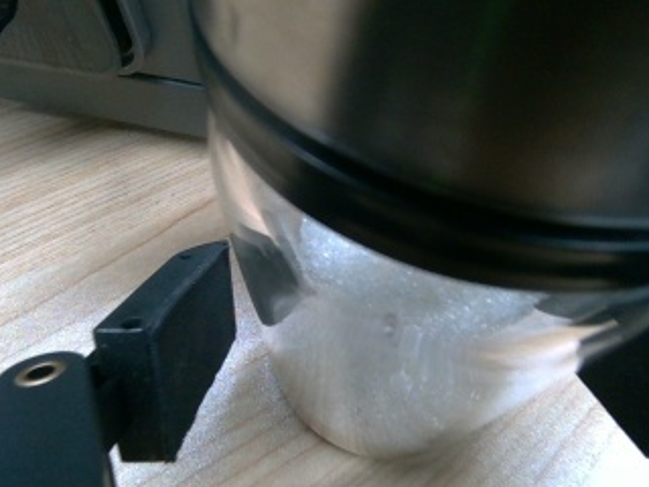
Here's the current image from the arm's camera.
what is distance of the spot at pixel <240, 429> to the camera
around 5.0 inches

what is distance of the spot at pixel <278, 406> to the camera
around 4.8 inches

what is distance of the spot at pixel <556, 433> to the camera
around 4.9 inches

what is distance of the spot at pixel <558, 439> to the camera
around 4.9 inches

